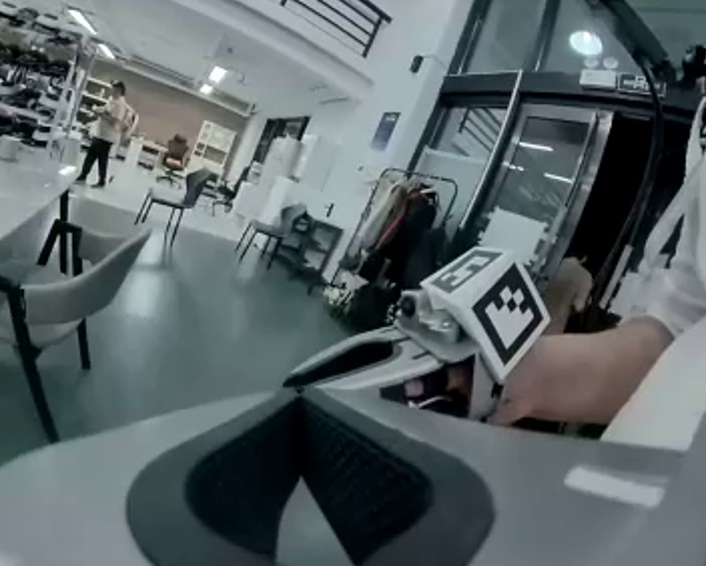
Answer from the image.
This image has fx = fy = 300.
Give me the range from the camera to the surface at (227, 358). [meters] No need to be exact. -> 1.7
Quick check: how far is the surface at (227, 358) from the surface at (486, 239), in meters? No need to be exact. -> 2.3
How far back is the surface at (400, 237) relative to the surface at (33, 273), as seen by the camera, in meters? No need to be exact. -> 2.1
